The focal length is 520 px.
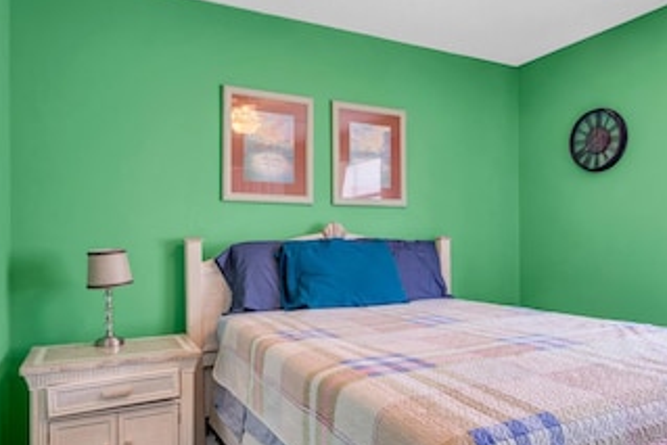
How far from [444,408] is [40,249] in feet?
7.73

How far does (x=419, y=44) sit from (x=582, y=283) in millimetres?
2118

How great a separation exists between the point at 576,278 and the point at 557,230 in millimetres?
395

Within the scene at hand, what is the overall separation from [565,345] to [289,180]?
2.04 meters

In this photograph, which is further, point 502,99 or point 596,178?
point 502,99

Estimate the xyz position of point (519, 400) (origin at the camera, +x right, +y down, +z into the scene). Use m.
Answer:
(0.48, 0.46, 1.29)

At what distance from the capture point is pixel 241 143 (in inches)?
127

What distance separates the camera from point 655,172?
3.16 meters

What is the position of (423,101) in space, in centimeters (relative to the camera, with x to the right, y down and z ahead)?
(69, -90, 386)

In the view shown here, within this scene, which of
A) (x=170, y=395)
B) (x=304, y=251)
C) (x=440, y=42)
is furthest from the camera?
(x=440, y=42)

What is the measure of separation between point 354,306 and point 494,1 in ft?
6.62

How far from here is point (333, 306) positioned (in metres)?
2.94

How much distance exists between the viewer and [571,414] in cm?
122

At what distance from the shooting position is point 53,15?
2.87 metres

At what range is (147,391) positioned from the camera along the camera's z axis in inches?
92.9

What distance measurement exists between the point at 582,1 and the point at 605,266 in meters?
1.74

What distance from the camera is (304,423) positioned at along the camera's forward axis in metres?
1.64

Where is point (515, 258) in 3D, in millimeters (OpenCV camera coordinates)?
(1529, 297, 4204)

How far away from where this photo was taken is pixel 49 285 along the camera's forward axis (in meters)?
2.78

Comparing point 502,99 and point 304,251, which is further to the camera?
point 502,99

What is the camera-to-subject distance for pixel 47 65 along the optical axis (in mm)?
2839

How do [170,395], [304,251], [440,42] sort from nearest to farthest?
[170,395] → [304,251] → [440,42]
